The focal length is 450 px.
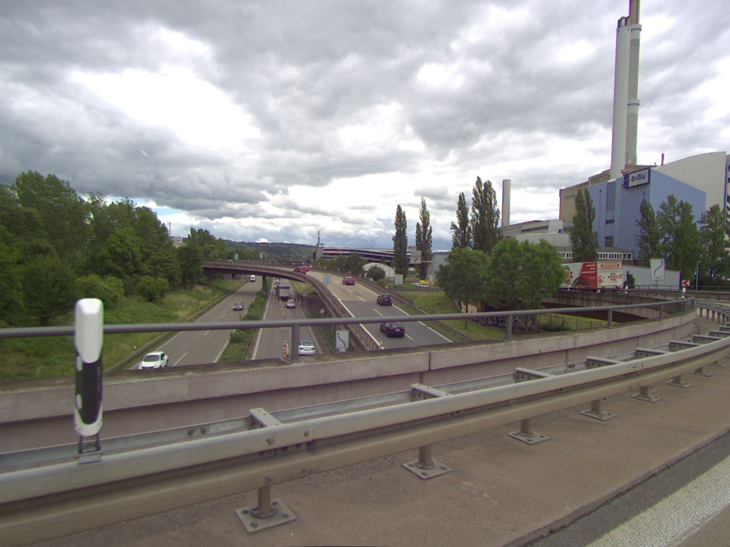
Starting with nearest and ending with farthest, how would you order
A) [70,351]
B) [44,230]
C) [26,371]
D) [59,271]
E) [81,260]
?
[26,371]
[70,351]
[59,271]
[44,230]
[81,260]

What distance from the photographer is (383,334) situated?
43581 millimetres

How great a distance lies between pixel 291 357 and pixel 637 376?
138 feet

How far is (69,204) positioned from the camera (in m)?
73.0

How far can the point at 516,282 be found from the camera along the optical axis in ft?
132

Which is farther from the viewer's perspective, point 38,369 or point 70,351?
point 70,351

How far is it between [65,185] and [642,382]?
303 feet

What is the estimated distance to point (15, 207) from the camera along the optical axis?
199 feet

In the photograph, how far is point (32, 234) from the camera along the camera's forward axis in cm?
6320

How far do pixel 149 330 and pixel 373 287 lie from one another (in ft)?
125

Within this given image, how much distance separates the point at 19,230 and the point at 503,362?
80.1 m

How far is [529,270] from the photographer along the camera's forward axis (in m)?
40.1

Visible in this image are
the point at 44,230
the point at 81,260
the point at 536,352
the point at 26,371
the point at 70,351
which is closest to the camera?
the point at 536,352

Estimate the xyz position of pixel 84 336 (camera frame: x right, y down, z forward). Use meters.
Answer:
(-29.39, 6.33, 45.43)

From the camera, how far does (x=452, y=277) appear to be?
1884 inches

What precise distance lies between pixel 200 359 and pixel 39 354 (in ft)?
43.6

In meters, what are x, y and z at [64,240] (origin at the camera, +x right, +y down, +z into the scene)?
(-51.54, -5.37, 74.26)

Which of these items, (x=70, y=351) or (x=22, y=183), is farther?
(x=22, y=183)

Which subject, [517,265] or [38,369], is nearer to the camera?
[38,369]

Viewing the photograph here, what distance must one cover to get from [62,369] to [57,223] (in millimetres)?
49690

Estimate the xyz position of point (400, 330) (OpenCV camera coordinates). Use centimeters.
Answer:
(329, 513, 4207)

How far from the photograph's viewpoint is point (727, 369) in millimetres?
7817

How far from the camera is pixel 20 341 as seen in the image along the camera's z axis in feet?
130
